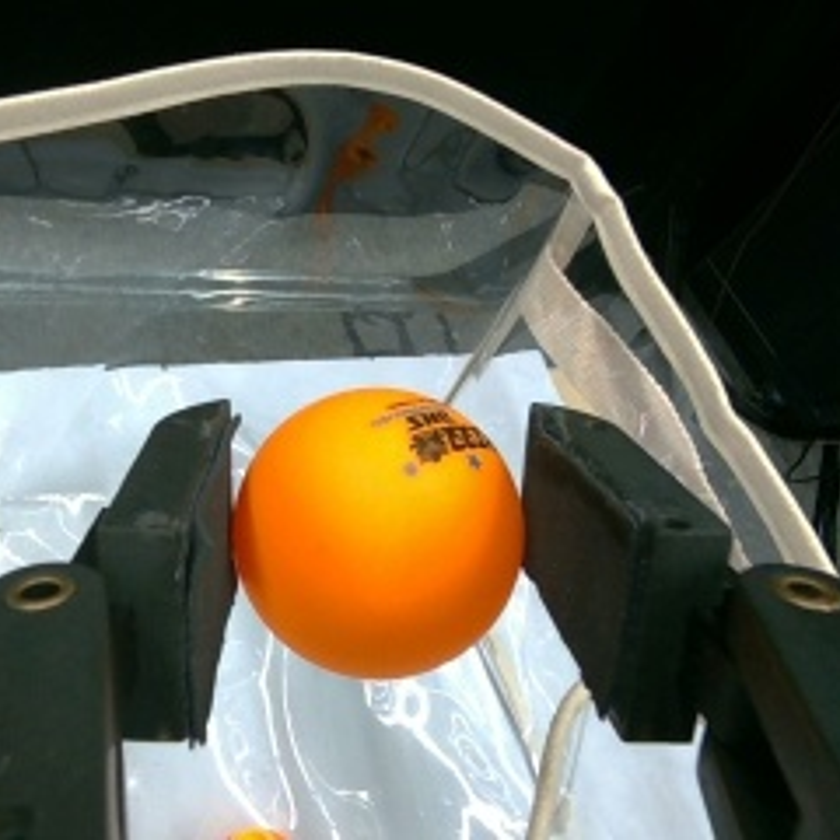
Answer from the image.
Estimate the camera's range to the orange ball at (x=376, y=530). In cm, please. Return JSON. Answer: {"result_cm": 7.8}
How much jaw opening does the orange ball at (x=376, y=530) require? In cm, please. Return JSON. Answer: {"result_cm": 3.3}
